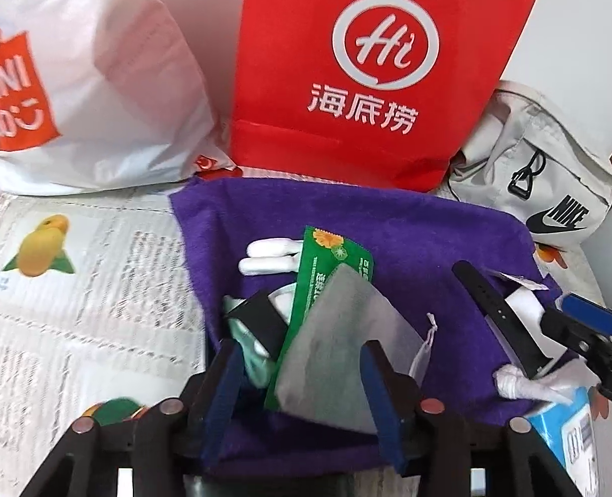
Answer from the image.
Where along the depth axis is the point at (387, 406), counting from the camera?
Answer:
3.1 inches or so.
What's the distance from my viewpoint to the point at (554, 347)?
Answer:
Maybe 7.5 inches.
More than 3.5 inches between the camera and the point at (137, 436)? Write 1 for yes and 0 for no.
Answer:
0
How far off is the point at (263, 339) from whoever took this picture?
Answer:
6.7 inches from the camera.
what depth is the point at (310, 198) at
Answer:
Its depth is about 9.8 inches.
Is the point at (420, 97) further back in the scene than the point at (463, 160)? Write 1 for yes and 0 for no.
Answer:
0
